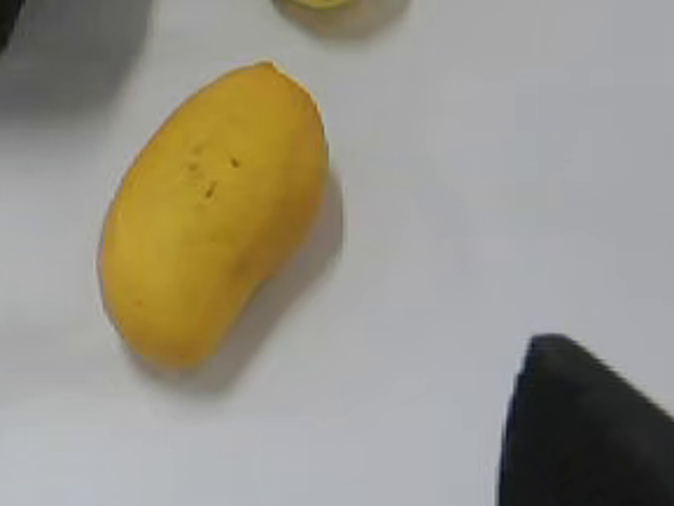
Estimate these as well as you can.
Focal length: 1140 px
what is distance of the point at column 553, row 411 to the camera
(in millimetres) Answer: I'd say 111 millimetres.
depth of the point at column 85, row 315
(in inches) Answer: Around 15.3 inches.
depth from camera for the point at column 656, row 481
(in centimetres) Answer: The point at column 656, row 481 sits about 9.5 centimetres away.
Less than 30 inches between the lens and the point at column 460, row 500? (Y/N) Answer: Y
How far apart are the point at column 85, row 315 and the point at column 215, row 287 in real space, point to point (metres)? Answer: About 0.058 metres apart.
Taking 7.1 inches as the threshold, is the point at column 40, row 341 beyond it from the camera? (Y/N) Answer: Y
